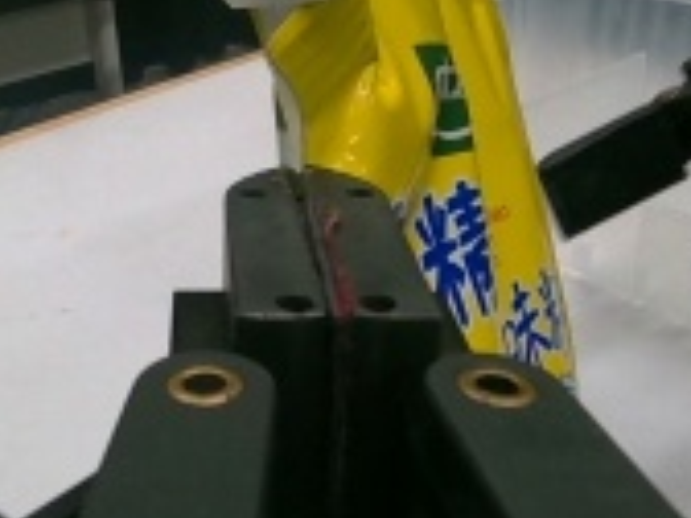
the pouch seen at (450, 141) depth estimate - 14.1 centimeters
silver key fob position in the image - No silver key fob in this image
